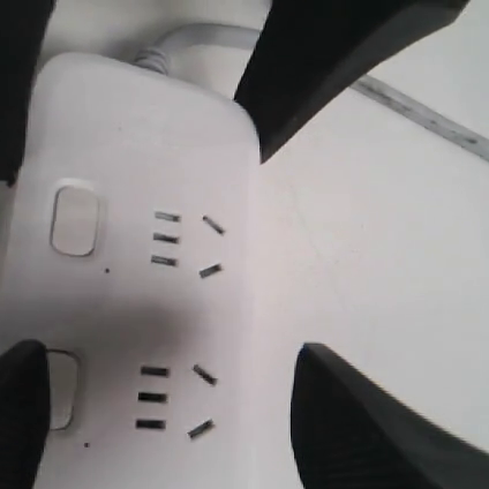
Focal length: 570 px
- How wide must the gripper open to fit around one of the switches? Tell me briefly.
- Looks like 1.1 centimeters.
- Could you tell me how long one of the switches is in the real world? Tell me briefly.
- Approximately 1.7 centimeters.
